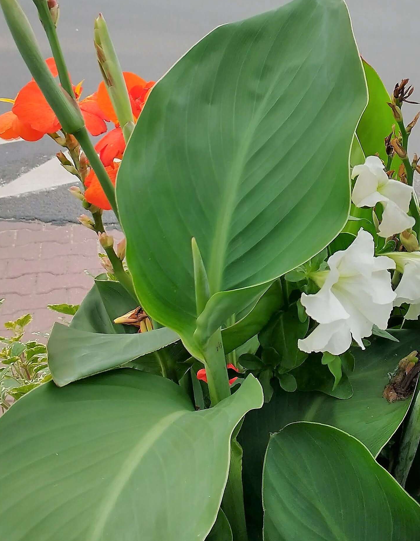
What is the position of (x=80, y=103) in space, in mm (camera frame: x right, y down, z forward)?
(-184, -237, 1387)

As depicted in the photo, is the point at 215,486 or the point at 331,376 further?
the point at 331,376

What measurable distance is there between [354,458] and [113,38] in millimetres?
7839

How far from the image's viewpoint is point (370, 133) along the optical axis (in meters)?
1.38

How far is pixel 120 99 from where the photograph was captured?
1170 millimetres

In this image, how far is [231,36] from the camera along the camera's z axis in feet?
3.66

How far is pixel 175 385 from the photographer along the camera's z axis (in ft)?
3.59

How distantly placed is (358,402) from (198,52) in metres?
0.45

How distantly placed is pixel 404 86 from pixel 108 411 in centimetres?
57

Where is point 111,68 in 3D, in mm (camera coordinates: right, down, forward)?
(-112, -230, 1107)

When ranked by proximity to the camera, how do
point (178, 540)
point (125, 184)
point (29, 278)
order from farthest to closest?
point (29, 278), point (125, 184), point (178, 540)

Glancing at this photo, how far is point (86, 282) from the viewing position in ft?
13.3

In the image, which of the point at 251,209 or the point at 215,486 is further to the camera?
the point at 251,209

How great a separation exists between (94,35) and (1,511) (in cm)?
52

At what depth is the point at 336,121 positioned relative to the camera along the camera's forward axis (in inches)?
41.5

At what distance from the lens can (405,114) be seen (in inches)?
214

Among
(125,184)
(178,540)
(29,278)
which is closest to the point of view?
(178,540)

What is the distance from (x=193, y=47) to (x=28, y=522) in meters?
0.53

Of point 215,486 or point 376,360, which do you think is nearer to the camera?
point 215,486

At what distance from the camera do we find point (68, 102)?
1.06 metres

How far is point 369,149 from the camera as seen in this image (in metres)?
1.38

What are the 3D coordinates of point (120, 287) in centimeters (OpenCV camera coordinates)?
(-12, 2, 132)

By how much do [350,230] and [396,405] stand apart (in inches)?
8.9
